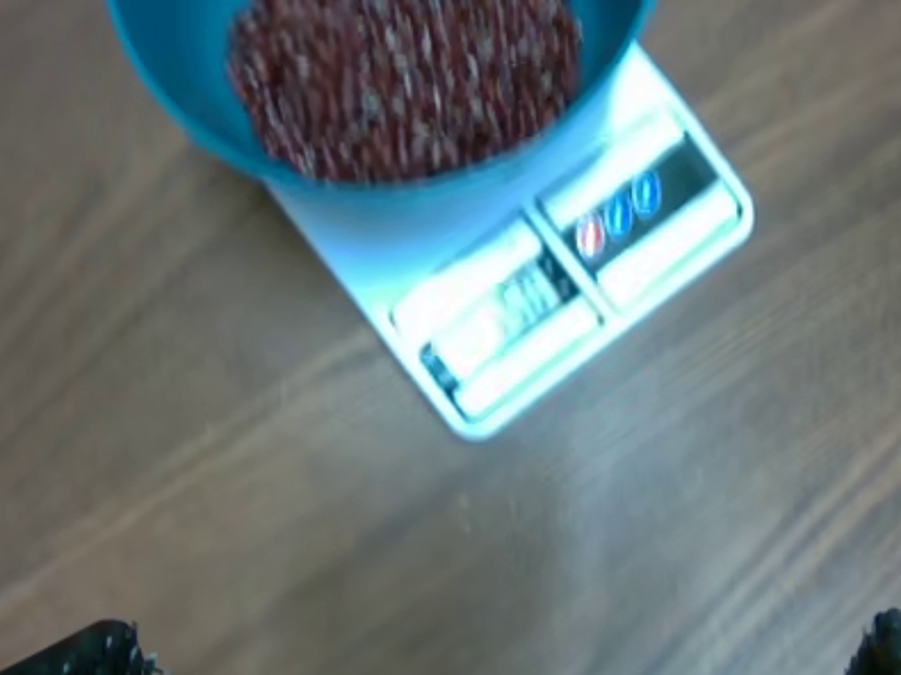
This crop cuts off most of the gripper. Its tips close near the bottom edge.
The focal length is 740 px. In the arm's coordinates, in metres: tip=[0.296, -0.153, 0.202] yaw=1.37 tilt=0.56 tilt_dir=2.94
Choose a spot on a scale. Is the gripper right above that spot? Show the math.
Scale: pixel (550, 290)
Going straight down, the gripper lands at: (502, 538)
Error right in the picture ≈ 0.019 m
Error up in the picture ≈ 0.099 m
Picture right, in the arm's axes = (cos(yaw), sin(yaw)) = (cos(1.37), sin(1.37)) = (0.199, 0.980)
Picture up, in the arm's axes = (-sin(yaw), cos(yaw)) = (-0.980, 0.199)
Move = error right × picture right + error up × picture up = 0.019 × (0.199, 0.980) + 0.099 × (-0.980, 0.199) = (-0.093, 0.038) m
Goal = tip + move = (0.296, -0.153) + (-0.093, 0.038) = (0.203, -0.115) m
Distance to move = √((-0.093)² + 0.038²) = 0.100 m
Lined up (within 0.02 m)? 0.100 ≥ 0.02, so no
